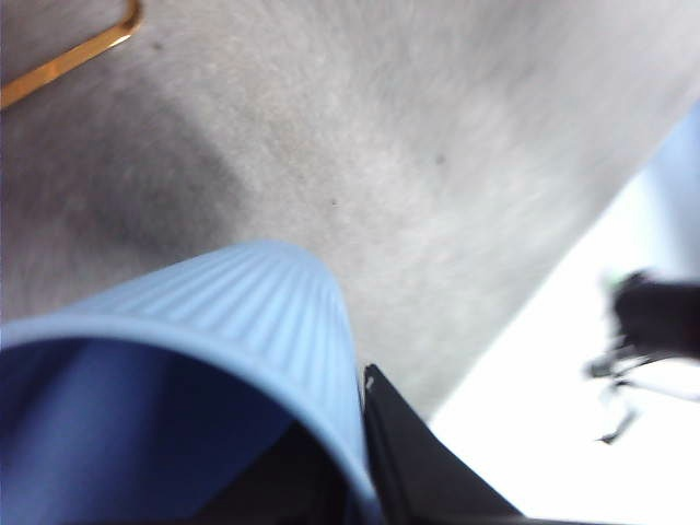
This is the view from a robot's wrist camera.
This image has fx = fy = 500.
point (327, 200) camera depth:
26.7 cm
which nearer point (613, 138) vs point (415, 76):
Point (415, 76)
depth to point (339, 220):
27.2 cm
